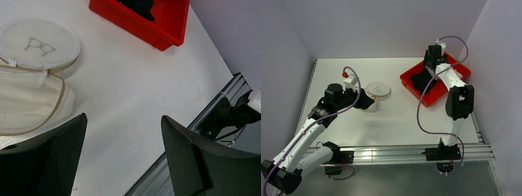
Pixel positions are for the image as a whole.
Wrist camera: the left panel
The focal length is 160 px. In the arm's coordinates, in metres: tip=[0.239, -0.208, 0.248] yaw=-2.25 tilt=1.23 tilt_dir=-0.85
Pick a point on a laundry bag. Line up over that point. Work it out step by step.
Laundry bag: pixel (28, 102)
Where the gripper would land: (80, 135)
Error right in the image ~ -0.111 m
Error up in the image ~ 0.061 m
Image right, in the arm's axes = (cos(yaw), sin(yaw)) = (cos(-2.25), sin(-2.25)) = (-0.628, -0.778)
Image up, in the arm's axes = (-sin(yaw), cos(yaw)) = (0.778, -0.628)
Move = error right * image right + error up * image up = -0.111 * (-0.628, -0.778) + 0.061 * (0.778, -0.628) = (0.117, 0.048) m
Target = tip + move = (0.239, -0.208) + (0.117, 0.048) = (0.356, -0.160) m
Length of the move = sqrt(0.117**2 + 0.048**2) = 0.126 m
Lined up to begin with (within 0.02 m)? 0.126 >= 0.02, so no
